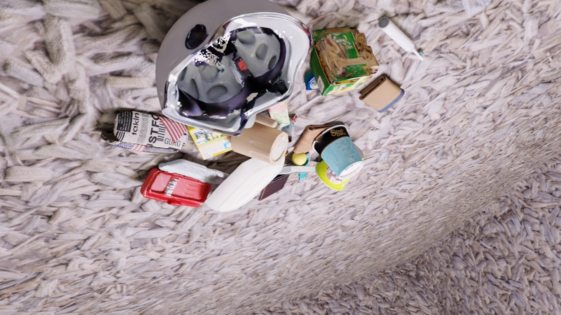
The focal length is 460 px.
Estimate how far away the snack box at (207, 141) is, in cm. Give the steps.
Edges: (192, 139), (230, 139)
Actual size parallel to the image plane ≈ 8.5 cm
Size in pixels = 230 - 192 = 38 px
Depth = focal length · actual size / size in pixels = 460 · 8.5 / 38 = 102.9 cm
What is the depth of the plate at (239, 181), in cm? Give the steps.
Edges: (228, 211), (282, 158)
Actual size parallel to the image plane ≈ 20.1 cm
Size in pixels = √((282 - 228)² + (211 - 158)²) = 76 px
Depth = focal length · actual size / size in pixels = 460 · 20.1 / 76 = 121.7 cm
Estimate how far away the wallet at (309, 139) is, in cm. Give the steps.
Edges: (293, 151), (338, 124)
Actual size parallel to the image plane ≈ 14.5 cm
Size in pixels = √((338 - 293)² + (151 - 124)²) = 52 px
Depth = focal length · actual size / size in pixels = 460 · 14.5 / 52 = 128.3 cm
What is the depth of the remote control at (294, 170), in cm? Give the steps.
Edges: (279, 172), (315, 169)
Actual size parallel to the image plane ≈ 10.3 cm
Size in pixels = √((315 - 279)² + (172 - 169)²) = 36 px
Depth = focal length · actual size / size in pixels = 460 · 10.3 / 36 = 131.6 cm
